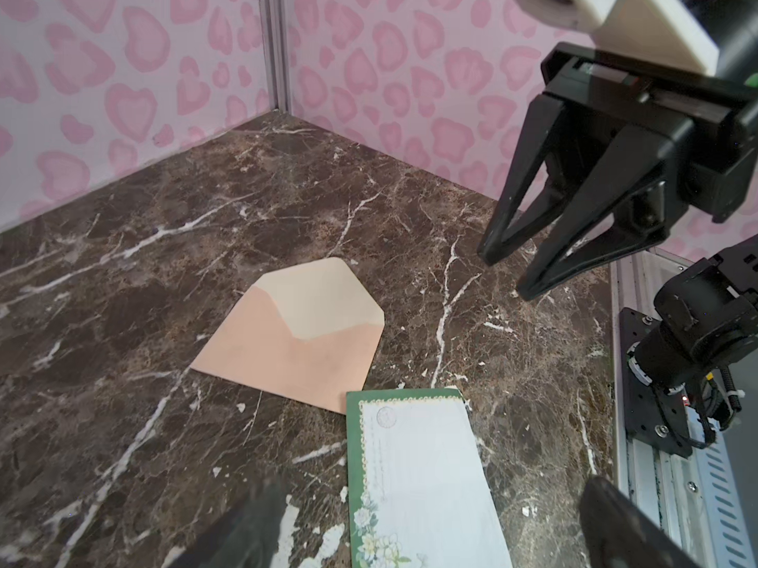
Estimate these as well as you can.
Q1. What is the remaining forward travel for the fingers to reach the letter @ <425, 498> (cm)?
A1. approximately 13.5 cm

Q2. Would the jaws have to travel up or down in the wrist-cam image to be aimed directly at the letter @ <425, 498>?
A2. down

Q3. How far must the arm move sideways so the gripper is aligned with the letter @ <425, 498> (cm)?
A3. left: 0.1 cm

